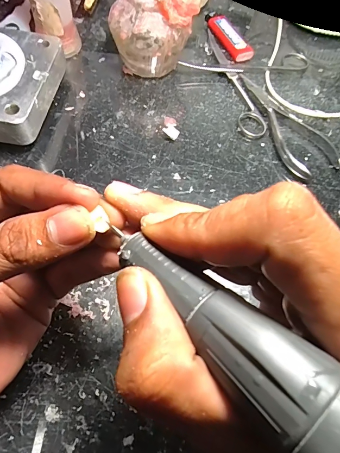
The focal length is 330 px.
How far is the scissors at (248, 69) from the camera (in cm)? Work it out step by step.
Opposite edges: (179, 65), (304, 56)
True span parallel to the image plane ≈ 12.6 cm
Apparent span = √((304 − 179)² + (65 − 56)²) = 125 px
Depth = focal length × true span ÷ apparent span = 330 × 12.6 ÷ 125 = 33.3 cm
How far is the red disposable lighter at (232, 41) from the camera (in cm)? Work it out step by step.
Opposite edges: (207, 14), (248, 61)
True span parallel to the image plane ≈ 6.8 cm
Apparent span = √((248 − 207)² + (61 − 14)²) = 62 px
Depth = focal length × true span ÷ apparent span = 330 × 6.8 ÷ 62 = 36.2 cm
